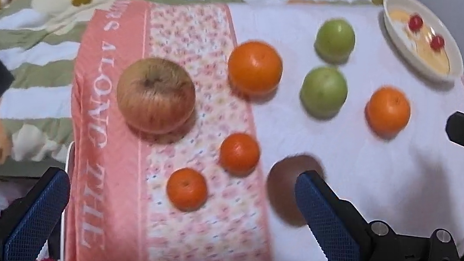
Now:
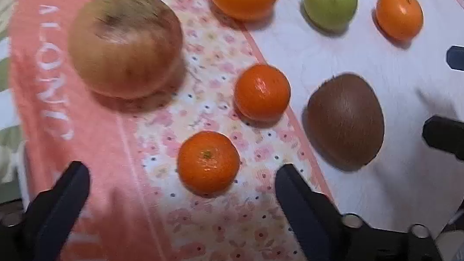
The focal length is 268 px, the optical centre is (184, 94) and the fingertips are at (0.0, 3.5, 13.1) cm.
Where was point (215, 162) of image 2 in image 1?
[189, 190]
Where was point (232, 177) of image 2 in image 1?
[200, 203]
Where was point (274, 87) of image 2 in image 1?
[246, 152]
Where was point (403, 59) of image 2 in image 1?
[380, 149]
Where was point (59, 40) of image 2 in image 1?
[112, 75]
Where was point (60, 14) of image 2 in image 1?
[116, 54]
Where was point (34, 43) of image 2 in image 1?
[93, 72]
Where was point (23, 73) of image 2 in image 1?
[81, 92]
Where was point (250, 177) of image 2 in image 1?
[214, 207]
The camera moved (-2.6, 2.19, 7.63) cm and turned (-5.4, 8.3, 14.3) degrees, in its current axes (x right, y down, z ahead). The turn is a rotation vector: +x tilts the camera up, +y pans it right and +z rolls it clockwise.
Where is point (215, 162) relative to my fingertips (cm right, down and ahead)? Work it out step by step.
Match in image 1: (189, 190)
Lens distortion: small
Corrected for the turn = (189, 190) rotated by (5.4, -8.3, -14.3) degrees = (171, 163)
Disparity in x = 171 - 215 = -44 px
Pixels from centre = 171 - 184 = -13 px
Depth = (focal length * move right - pixels from centre * move ahead) / disparity = (268 * (-2.6) - (-13) * 7.63) / (-44) = (-696.8 - (-99.19)) / (-44) = -597.61 / (-44) = 13.6 cm
Right of the camera: about 1.6 cm
Down from the camera: about 3.6 cm
Offset = (right, down, depth) - fingertips = (1.6, 3.6, 13.6) - (0.0, 3.5, 13.1) = (1.6, 0.1, 0.5) cm
Between the fingers? yes
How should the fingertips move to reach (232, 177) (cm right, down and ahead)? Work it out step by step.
Match in image 1: (200, 203)
Lens distortion: small
Corrected for the turn = (200, 203) rotated by (5.4, -8.3, -14.3) degrees = (184, 172)
Disparity in x = 184 - 232 = -48 px
Pixels from centre = 184 - 184 = 0 px
Depth = (focal length * move right - pixels from centre * move ahead) / disparity = (268 * (-2.6) - 0 * 7.63) / (-48) = (-696.8 - 0) / (-48) = -696.8 / (-48) = 14.5 cm
Right of the camera: about 2.7 cm
Down from the camera: about 4.7 cm
Offset = (right, down, depth) - fingertips = (2.7, 4.7, 14.5) - (0.0, 3.5, 13.1) = (2.7, 1.2, 1.4) cm
Between the fingers? maybe
